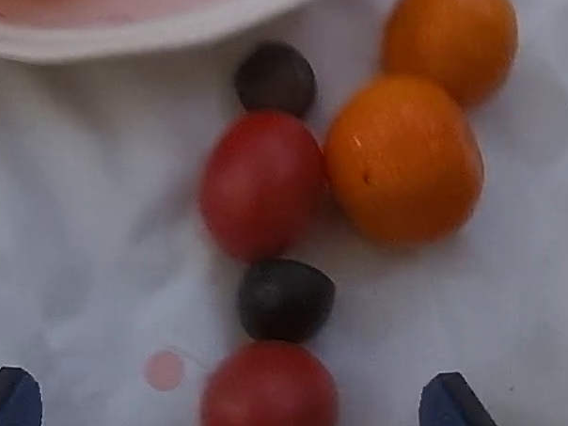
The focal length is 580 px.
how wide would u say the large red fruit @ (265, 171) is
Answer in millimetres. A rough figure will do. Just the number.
29
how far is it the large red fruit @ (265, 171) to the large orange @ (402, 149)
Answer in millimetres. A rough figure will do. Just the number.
33
